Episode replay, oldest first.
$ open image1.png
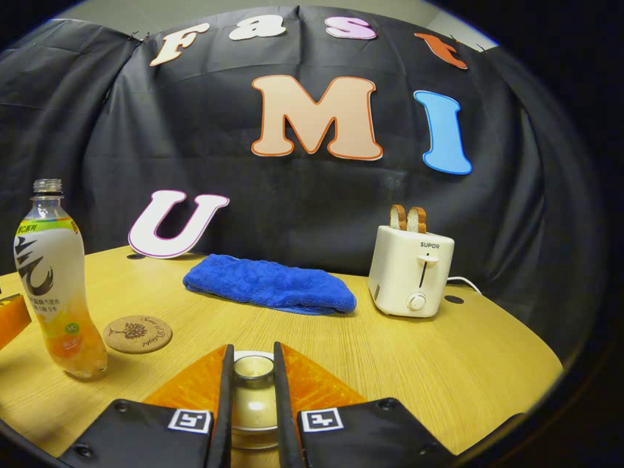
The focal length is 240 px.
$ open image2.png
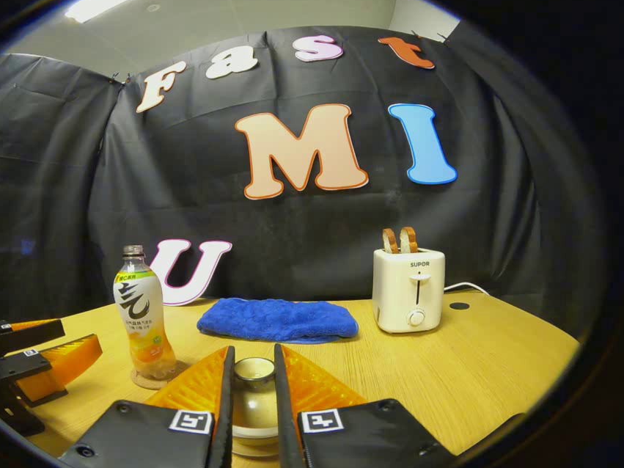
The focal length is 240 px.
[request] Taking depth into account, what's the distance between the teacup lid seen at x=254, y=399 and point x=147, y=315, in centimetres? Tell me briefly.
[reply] 20.7 cm
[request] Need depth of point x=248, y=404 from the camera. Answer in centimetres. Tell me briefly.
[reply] Maybe 8.6 cm.
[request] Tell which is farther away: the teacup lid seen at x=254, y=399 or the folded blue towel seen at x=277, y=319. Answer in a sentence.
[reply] That would be the folded blue towel.
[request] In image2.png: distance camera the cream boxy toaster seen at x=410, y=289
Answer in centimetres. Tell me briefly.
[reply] 39.3 cm.
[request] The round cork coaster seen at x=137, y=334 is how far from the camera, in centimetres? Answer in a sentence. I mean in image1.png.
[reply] That's 20.5 cm.
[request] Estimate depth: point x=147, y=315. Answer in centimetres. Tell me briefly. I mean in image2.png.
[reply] Roughly 21.1 cm from the viewpoint.
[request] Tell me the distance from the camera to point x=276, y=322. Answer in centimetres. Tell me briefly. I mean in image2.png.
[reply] Roughly 44.1 cm.
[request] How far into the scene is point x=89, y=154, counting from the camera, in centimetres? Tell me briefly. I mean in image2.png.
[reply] 65.9 cm or so.
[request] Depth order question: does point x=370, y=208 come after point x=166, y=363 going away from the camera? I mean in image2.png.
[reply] Yes
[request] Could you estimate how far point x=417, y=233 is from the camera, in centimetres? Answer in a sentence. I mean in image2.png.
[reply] It's 65.6 cm away.
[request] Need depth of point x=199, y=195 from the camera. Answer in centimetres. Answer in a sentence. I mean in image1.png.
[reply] The depth is 70.1 cm.
